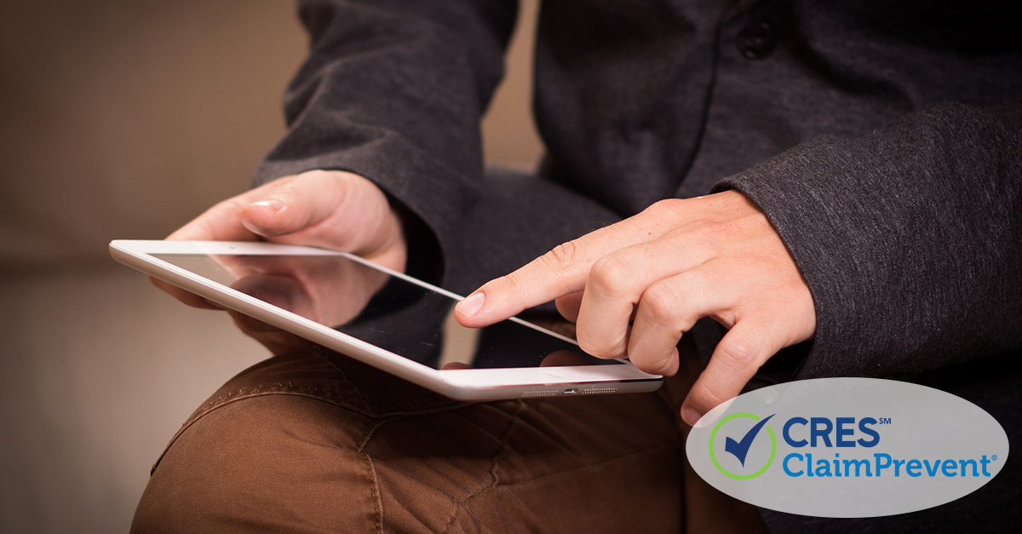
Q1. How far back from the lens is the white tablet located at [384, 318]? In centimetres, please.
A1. 30.7

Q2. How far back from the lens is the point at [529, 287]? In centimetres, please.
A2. 27.7

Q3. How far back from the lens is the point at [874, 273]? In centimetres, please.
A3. 27.2

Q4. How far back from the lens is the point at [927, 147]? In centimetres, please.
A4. 29.4

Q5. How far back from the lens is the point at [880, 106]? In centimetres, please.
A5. 38.1

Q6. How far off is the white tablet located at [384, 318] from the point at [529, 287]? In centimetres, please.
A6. 6.6

